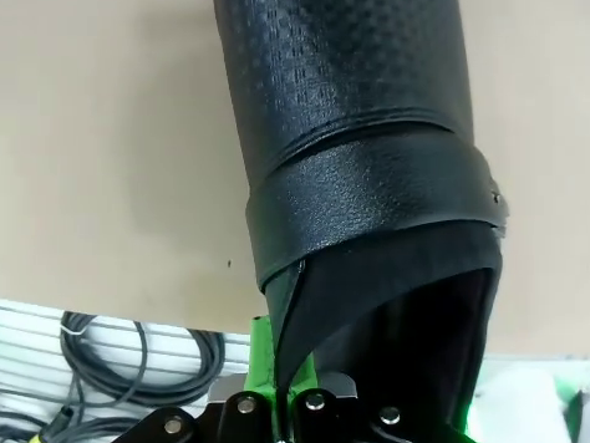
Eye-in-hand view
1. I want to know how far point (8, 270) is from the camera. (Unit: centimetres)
23.5 cm.
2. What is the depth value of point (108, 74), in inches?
7.3 in.
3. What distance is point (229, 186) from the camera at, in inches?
8.4 in.
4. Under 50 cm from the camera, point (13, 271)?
Yes.
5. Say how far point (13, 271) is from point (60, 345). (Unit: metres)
0.268 m.
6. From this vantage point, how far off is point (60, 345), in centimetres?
45.8 cm.
